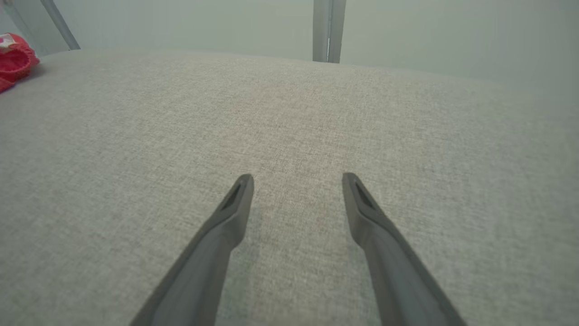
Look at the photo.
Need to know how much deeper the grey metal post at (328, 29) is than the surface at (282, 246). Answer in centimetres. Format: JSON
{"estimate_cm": 37.9}
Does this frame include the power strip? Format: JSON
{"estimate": false}
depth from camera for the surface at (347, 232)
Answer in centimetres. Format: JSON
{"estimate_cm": 10.2}
